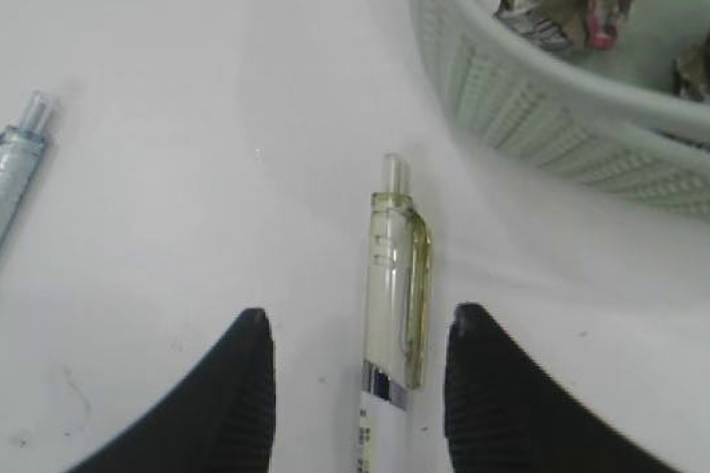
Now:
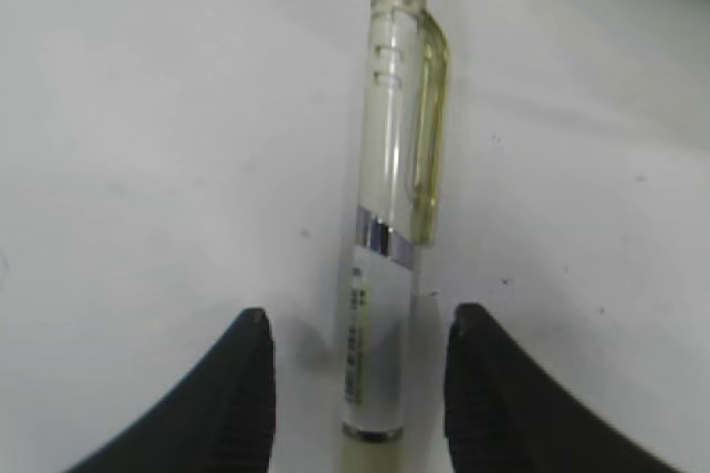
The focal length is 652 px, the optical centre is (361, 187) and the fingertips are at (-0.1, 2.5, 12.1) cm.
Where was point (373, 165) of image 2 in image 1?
[374, 327]
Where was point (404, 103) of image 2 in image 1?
[397, 278]
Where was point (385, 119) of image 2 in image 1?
[383, 291]
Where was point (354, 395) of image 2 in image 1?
out of view
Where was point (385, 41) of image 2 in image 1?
[382, 233]
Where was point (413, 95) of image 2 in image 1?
[404, 271]
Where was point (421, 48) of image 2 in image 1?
[409, 236]
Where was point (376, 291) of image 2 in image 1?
[378, 427]
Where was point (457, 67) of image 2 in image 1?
[438, 248]
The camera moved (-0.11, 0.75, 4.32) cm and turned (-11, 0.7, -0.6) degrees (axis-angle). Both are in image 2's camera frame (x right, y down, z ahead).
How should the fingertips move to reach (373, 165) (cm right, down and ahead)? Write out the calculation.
In image 1: (374, 327)
Lens distortion: small
Corrected for the turn = (374, 327) rotated by (11, -0.7, 0.6) degrees = (365, 200)
Shift in y = 200 - 165 = 35 px
Pixels from centre = 200 - 187 = 13 px
Depth = (focal length · move down - pixels from centre · move ahead) / shift = (652 · 0.75 - 13 · 4.32) / 35 = (489 - 56.16) / 35 = 432.84 / 35 = 12.4 cm
Right of the camera = (x - centre x) · depth / focal length = (373 - 361) · 12.4 / 652 = 0.2 cm
Down from the camera = (y - centre y) · depth / focal length = (165 - 187) · 12.4 / 652 = -0.4 cm
From the fingertips = (right, down, depth) - fingertips = (0.2, -0.4, 12.4) - (-0.1, 2.5, 12.1) = (0.3, -2.9, 0.3) cm
Would the fingertips close on that exact spot? no
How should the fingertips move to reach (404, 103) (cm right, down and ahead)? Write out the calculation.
In image 1: (397, 278)
Lens distortion: small
Corrected for the turn = (397, 278) rotated by (11, -0.7, 0.6) degrees = (388, 153)
Shift in y = 153 - 103 = 50 px
Pixels from centre = 153 - 187 = -34 px
Depth = (focal length · move down - pixels from centre · move ahead) / shift = (652 · 0.75 - (-34) · 4.32) / 50 = (489 - (-146.88)) / 50 = 635.88 / 50 = 12.7 cm
Right of the camera = (x - centre x) · depth / focal length = (404 - 361) · 12.7 / 652 = 0.8 cm
Down from the camera = (y - centre y) · depth / focal length = (103 - 187) · 12.7 / 652 = -1.6 cm
From the fingertips = (right, down, depth) - fingertips = (0.8, -1.6, 12.7) - (-0.1, 2.5, 12.1) = (0.9, -4.1, 0.6) cm
Would the fingertips close on that exact spot? no
